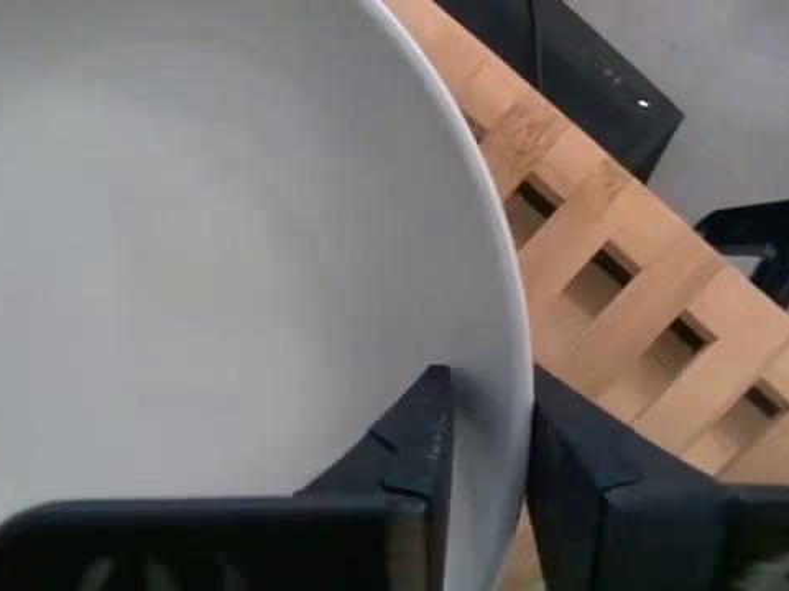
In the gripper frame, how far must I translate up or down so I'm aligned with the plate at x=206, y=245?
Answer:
2.0 centimetres up
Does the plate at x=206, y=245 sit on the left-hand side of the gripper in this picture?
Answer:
yes
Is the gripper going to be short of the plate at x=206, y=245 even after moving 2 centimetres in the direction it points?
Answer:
yes
